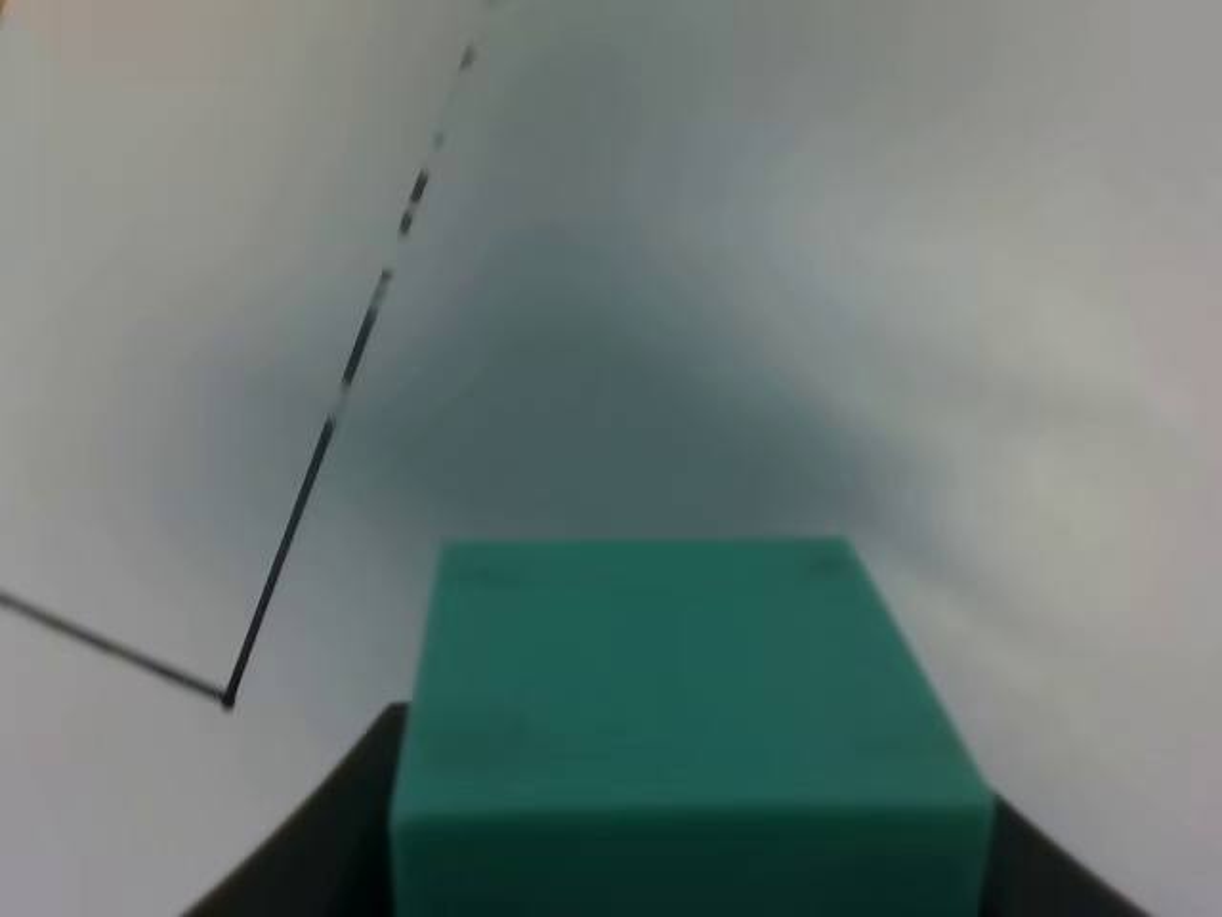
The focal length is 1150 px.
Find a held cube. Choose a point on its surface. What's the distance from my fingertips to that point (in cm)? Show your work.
Where the fingertips would meet: pixel (653, 748), depth ≈ 12.4 cm
Held cube: pixel (669, 726), depth ≈ 9.9 cm
Ahead = object depth - fingertip depth = 9.9 - 12.4 = -2.5 cm
Right of the fingertips ≈ 0.1 cm
Down from the fingertips ≈ -0.8 cm
Straight-line distance = √(ahead² + right² + down²) = √((-2.5)² + 0.1² + (-0.8)²) = 2.6 cm
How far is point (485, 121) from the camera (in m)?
0.227
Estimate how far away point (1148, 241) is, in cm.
21.8
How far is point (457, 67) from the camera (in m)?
0.226
